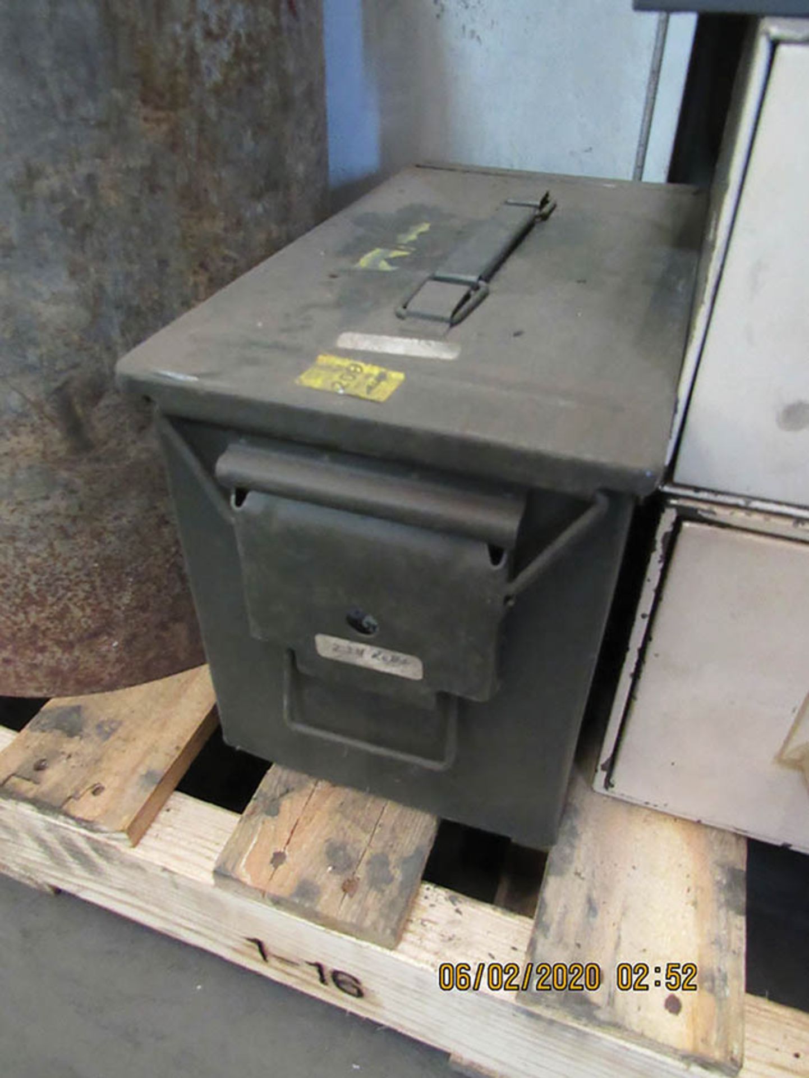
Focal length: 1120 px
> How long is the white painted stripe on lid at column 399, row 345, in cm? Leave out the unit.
4.9
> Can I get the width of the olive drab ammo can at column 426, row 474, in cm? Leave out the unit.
21.2
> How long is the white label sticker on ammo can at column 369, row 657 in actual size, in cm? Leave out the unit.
4.6
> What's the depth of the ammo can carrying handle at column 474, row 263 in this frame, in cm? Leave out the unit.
49.6
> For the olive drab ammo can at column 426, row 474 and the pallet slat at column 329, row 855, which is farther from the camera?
pallet slat
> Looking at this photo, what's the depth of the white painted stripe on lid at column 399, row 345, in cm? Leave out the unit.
44.3
